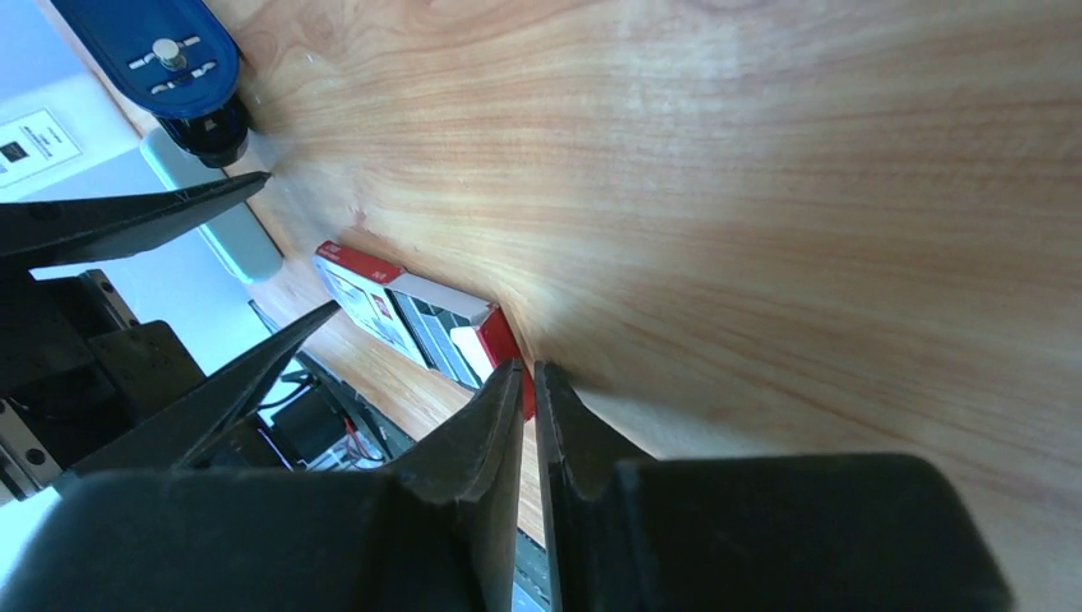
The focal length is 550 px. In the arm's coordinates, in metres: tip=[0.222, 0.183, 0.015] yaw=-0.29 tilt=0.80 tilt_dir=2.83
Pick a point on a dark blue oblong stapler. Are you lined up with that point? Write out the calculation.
Dark blue oblong stapler: pixel (160, 43)
Spot straight below the gripper: (531, 354)
Gap right in the picture ≈ -0.143 m
Gap up in the picture ≈ 0.050 m
Picture right, in the arm's axes = (cos(yaw), sin(yaw)) = (cos(-0.29), sin(-0.29)) = (0.958, -0.286)
Picture up, in the arm's axes = (-sin(yaw), cos(yaw)) = (0.286, 0.958)
Move = gap right * picture right + gap up * picture up = -0.143 * (0.958, -0.286) + 0.050 * (0.286, 0.958) = (-0.123, 0.089) m
Goal = tip + move = (0.222, 0.183) + (-0.123, 0.089) = (0.099, 0.272) m
Length of the move = sqrt((-0.123)^2 + 0.089^2) = 0.152 m
Lined up (within 0.02 m)? 0.152 >= 0.02, so no
